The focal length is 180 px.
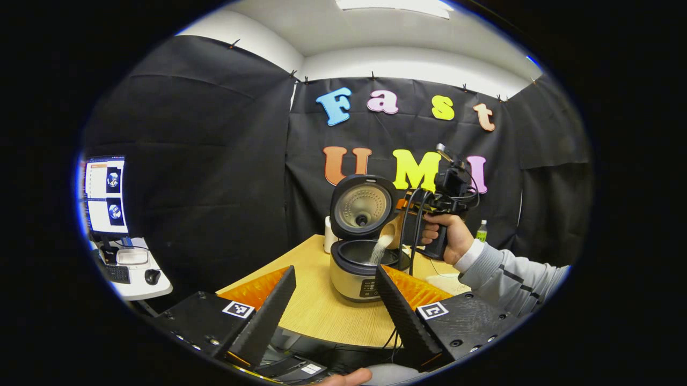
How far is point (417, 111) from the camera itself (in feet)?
3.342

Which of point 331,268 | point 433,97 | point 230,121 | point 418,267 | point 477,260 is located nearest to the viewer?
point 477,260

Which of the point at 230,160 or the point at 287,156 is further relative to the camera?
the point at 287,156

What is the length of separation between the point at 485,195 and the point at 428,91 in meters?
1.004

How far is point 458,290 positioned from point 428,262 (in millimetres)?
268

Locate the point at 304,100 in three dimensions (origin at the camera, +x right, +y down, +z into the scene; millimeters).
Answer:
(-288, -826, 1108)

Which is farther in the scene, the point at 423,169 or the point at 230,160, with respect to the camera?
the point at 423,169

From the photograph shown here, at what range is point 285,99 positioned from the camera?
1.042m

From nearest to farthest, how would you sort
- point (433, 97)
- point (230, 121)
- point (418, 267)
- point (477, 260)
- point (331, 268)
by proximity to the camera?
point (477, 260) < point (331, 268) < point (418, 267) < point (230, 121) < point (433, 97)

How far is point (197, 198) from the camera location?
0.633m

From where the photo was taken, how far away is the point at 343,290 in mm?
398

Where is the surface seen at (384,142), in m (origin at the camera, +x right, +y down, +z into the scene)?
(0.275, -0.392, 1.049)

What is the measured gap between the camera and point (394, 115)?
1.040m

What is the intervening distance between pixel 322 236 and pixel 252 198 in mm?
501

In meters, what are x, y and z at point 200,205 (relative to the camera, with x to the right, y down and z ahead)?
(-0.724, 0.059, 0.652)

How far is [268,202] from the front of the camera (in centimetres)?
101.6

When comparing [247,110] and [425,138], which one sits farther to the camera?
[425,138]

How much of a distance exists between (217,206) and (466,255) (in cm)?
103.0

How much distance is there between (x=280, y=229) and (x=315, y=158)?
0.598 metres

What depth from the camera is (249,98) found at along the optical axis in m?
0.784

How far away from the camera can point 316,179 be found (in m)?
1.091

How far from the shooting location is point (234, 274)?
0.796 m

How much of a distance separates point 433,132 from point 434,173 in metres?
0.344
